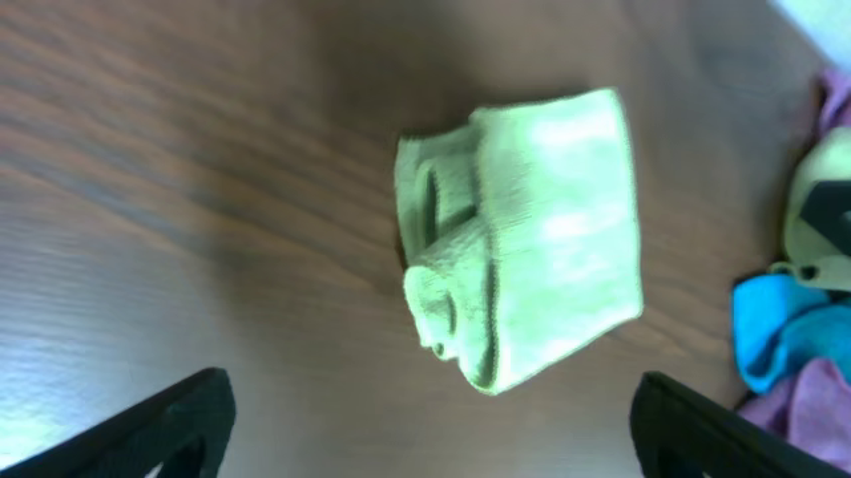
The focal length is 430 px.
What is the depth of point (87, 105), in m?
0.16
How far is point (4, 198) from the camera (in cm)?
15.2
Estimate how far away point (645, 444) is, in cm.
8.9
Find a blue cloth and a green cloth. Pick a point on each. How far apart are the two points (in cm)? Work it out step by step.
Blue cloth: at (790, 324), depth ≈ 40.5 cm
Green cloth: at (826, 165), depth ≈ 41.6 cm
Difference across the image ≈ 15.9 cm
Depth difference = 41.6 - 40.5 = 1.1 cm
Total distance = sqrt(difference across the image^2 + depth difference^2) = sqrt(15.9^2 + 1.1^2) = 15.9 cm
